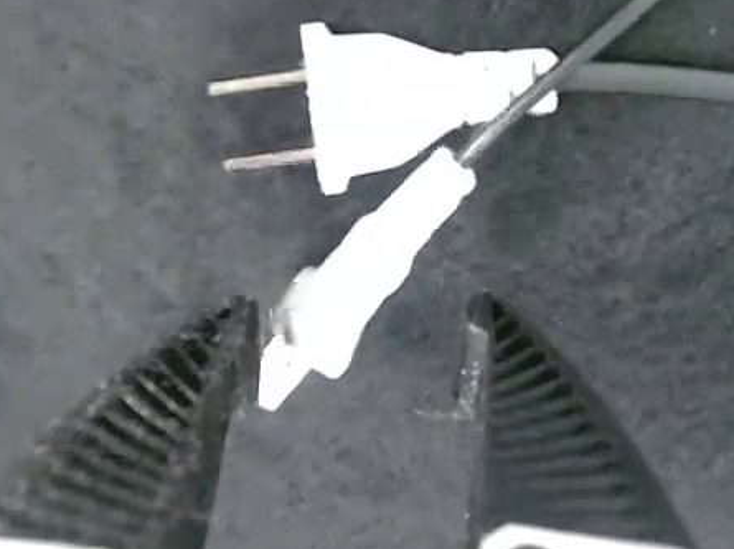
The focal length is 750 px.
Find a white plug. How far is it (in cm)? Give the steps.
Location: (385, 96)
Endpoints: (371, 172), (387, 34)
Apparent size = √((387 − 371)² + (172 − 34)²) = 139 px
Physical size ≈ 2.4 cm
Depth = focal length × physical size / apparent size = 750 × 2.4 / 139 = 12.9 cm
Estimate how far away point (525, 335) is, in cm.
11.4
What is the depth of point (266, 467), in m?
0.170
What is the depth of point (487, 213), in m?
0.136
